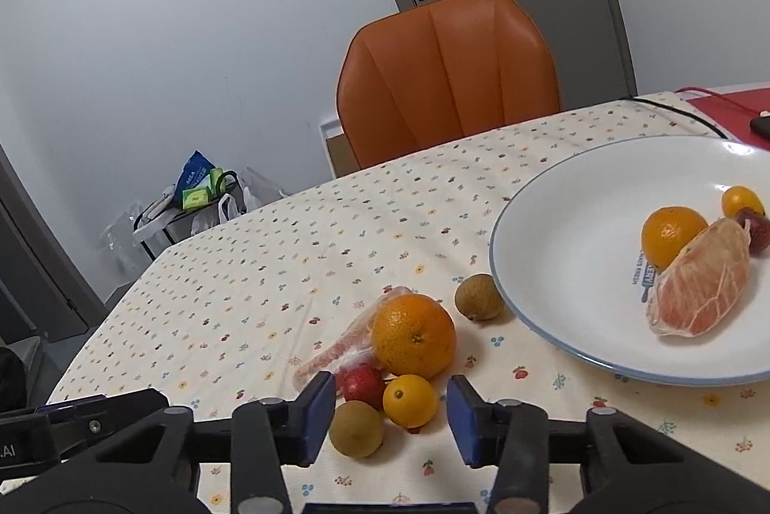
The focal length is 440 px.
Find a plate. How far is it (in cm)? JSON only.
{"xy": [565, 242], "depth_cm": 25.0}
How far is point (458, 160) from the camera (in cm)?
44.3
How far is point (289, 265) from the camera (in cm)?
38.6
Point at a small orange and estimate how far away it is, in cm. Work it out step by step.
Position in the image: (411, 400)
Opposite edges: (390, 381), (430, 421)
Apparent span = √((430 − 390)² + (421 − 381)²) = 57 px
Real span ≈ 2.6 cm
Depth = focal length × real span / apparent span = 440 × 2.6 / 57 = 20.1 cm
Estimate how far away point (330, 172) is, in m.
1.99
